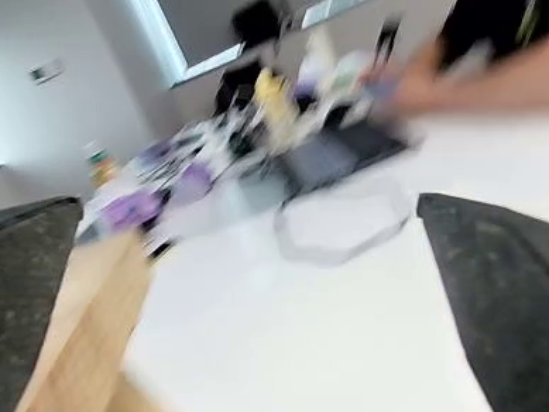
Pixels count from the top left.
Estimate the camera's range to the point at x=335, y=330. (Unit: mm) 425 millimetres
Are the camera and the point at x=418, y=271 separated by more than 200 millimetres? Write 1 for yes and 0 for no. 1
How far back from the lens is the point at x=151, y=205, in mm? 914 millimetres
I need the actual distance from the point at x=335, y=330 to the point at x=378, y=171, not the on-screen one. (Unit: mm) 371 millimetres
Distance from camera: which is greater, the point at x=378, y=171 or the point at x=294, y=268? the point at x=378, y=171
